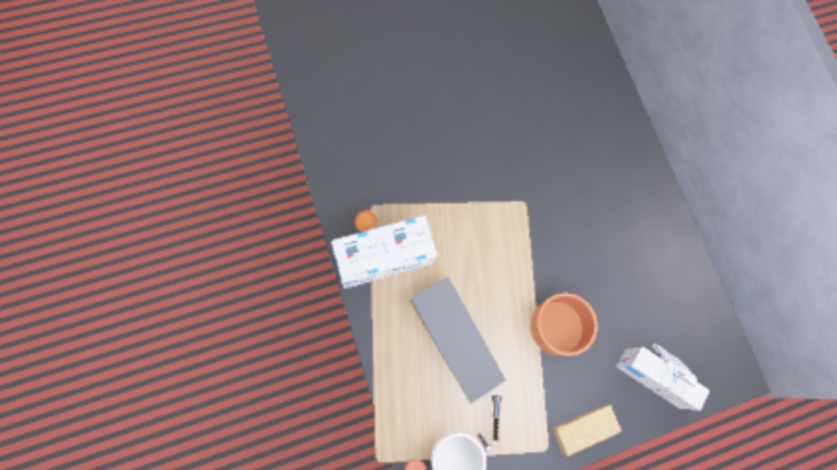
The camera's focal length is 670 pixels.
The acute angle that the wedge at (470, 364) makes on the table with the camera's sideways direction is 59 degrees.
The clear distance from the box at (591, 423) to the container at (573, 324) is 100 millimeters.
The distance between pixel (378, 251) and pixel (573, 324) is 375 millimeters.
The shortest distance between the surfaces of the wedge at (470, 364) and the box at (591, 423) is 109 millimeters.
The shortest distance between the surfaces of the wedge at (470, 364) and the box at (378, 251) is 36 millimeters.
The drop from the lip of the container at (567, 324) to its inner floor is 63 millimeters.
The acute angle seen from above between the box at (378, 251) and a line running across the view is 17 degrees.
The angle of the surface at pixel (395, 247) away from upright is 90 degrees.
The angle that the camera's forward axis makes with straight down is 13 degrees.
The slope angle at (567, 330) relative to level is 0 degrees.
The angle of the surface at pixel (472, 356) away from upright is 79 degrees.
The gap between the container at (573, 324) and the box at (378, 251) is 197 millimeters.
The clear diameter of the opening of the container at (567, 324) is 94 millimeters.
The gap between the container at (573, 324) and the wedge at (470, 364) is 77 millimeters.
